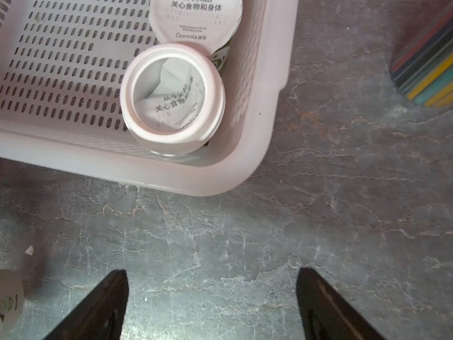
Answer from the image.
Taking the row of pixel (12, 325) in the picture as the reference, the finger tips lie above it.
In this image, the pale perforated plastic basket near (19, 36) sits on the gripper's left.
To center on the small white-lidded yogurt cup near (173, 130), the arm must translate left.
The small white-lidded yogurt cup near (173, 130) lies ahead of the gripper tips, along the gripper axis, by 7.8 centimeters.
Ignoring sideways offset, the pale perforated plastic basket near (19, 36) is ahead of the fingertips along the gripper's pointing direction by 24.4 centimeters.
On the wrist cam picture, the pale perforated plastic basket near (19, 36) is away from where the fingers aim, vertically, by 8.5 centimeters up.
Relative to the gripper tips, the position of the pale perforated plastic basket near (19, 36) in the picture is higher.
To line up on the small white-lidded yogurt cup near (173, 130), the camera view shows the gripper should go up.
